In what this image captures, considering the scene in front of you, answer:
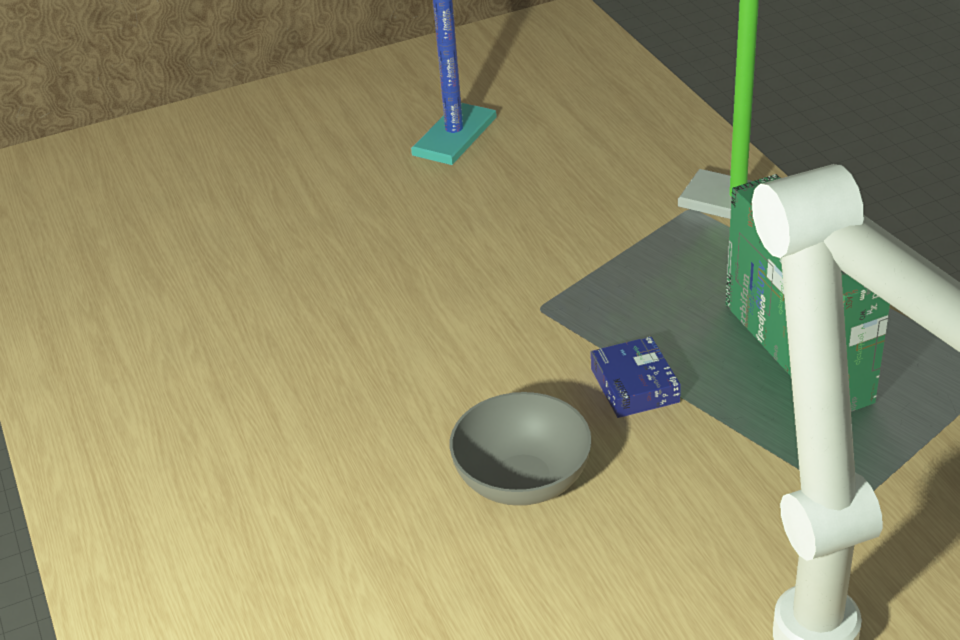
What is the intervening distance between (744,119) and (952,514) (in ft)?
1.790

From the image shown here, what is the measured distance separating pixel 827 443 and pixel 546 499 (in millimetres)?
343

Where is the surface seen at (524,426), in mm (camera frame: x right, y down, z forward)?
(45, 109, 1487)

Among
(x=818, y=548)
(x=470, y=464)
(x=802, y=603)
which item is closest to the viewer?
(x=818, y=548)

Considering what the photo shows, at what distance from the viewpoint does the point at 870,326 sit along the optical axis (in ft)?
4.686

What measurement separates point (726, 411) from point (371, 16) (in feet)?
2.988

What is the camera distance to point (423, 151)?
1.906m

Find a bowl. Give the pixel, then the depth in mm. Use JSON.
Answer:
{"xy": [520, 447], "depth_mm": 1482}

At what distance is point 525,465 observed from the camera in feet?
4.803

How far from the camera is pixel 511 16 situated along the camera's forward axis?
2.200 metres

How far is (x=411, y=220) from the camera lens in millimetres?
1809

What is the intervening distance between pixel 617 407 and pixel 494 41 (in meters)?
0.824

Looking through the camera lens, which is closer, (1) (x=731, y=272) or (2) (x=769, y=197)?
(2) (x=769, y=197)

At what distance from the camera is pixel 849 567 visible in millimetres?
1205

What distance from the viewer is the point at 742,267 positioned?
5.160ft

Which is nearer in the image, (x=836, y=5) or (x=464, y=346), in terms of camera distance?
(x=464, y=346)

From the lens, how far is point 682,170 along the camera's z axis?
1855 mm

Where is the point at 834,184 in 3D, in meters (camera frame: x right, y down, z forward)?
(0.258, -0.099, 1.057)
